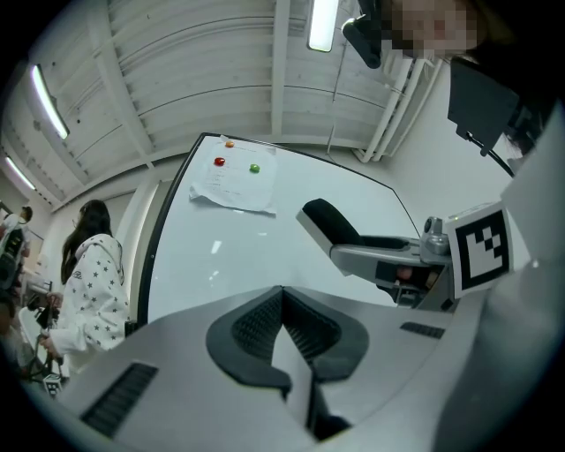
> From this vantage point, how far off is the eraser at pixel <328, 222>? Measure in mm. Return JSON.
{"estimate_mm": 164}
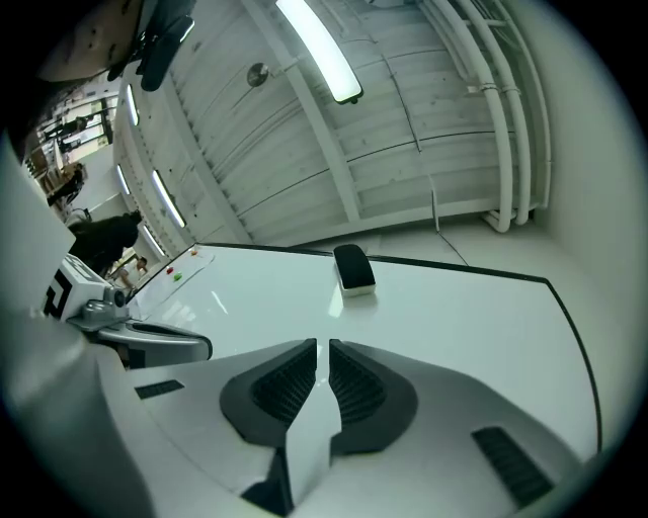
> From this vantage point, how far off is the surface at <290, 155>? Measure in mm. Return JSON.
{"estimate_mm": 1296}
